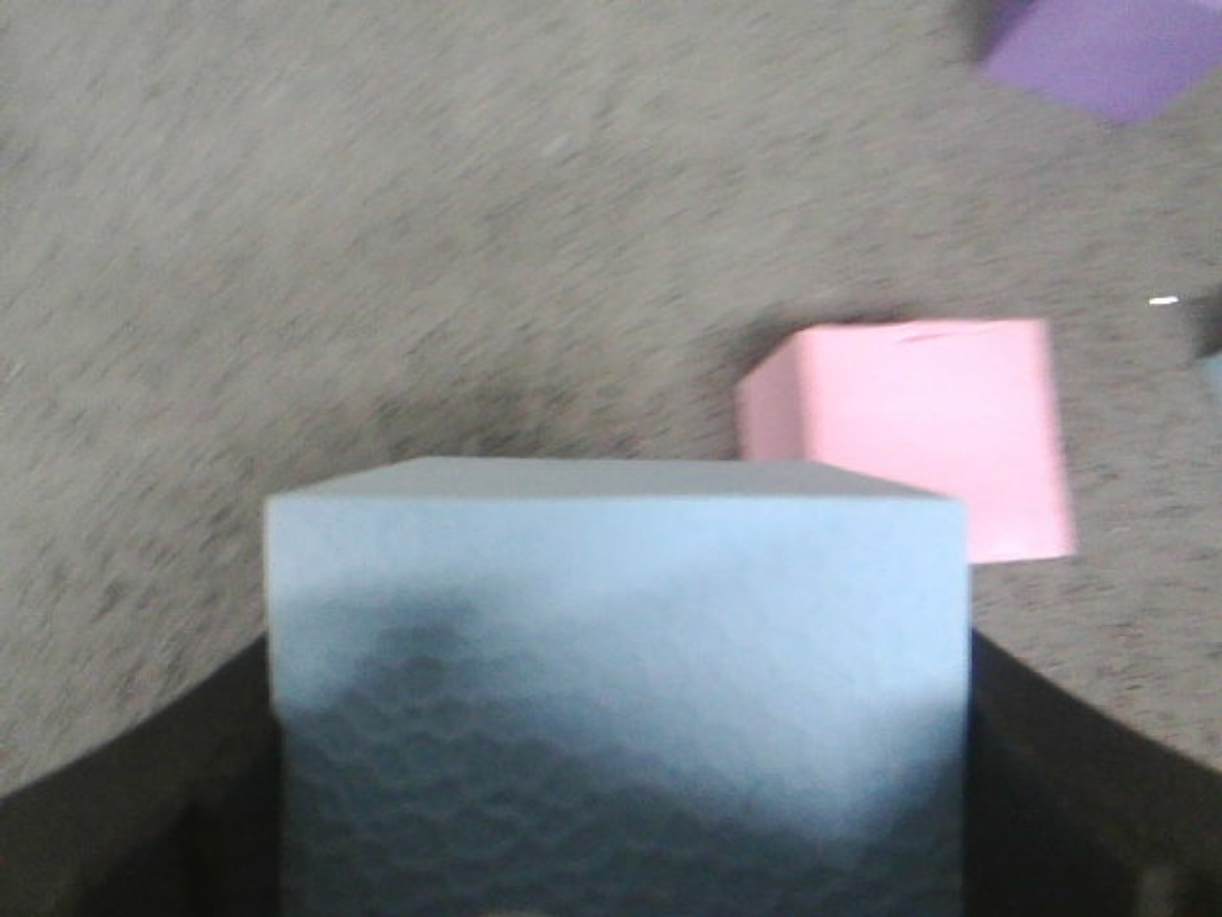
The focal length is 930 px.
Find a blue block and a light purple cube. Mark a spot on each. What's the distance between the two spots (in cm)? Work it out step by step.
Blue block: at (579, 688), depth ≈ 8.0 cm
Light purple cube: at (1117, 58), depth ≈ 29.0 cm
Offset in the image plane ≈ 20.7 cm
Depth offset = 29.0 - 8.0 = 21.0 cm
Straight-line distance = √(offset in the image plane² + depth offset²) = √(20.7² + 21.0²) = 29.5 cm
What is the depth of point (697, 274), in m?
0.300
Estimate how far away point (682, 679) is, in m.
0.080
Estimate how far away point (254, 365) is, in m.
0.279
